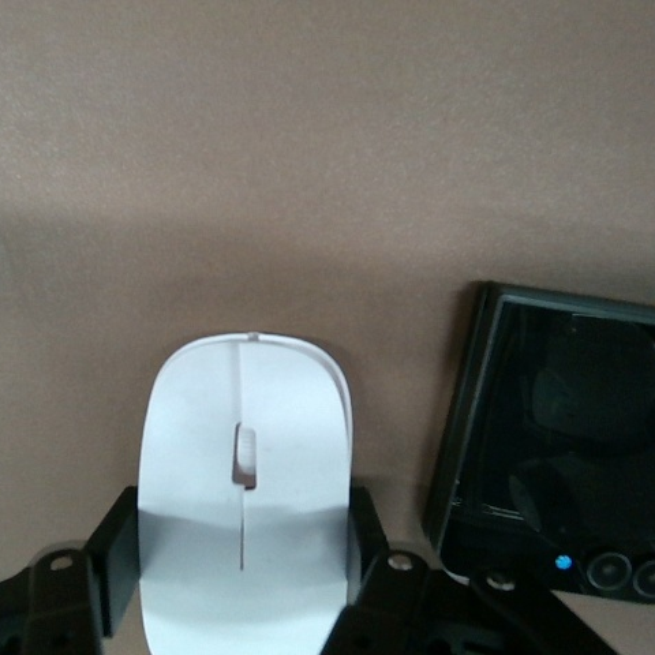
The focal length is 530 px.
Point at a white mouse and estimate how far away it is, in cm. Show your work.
Location: (249, 429)
Opposite edges: (139, 493), (348, 493)
Apparent span = 348 - 139 = 209 px
Real span: about 5.6 cm
Depth = focal length * real span / apparent span = 530 * 5.6 / 209 = 14.2 cm
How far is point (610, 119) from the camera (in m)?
0.14
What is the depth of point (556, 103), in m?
0.14
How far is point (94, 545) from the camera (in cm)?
12.5
